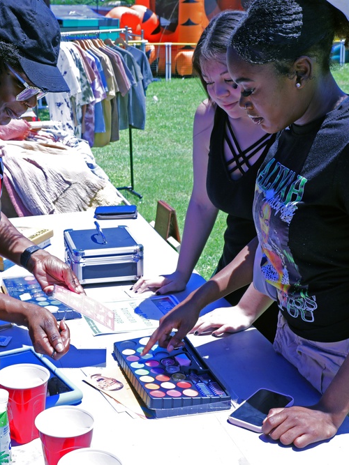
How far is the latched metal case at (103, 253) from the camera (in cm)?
247.1
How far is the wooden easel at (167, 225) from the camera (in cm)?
355.1
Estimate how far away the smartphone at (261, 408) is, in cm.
157.3
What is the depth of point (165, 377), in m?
1.674
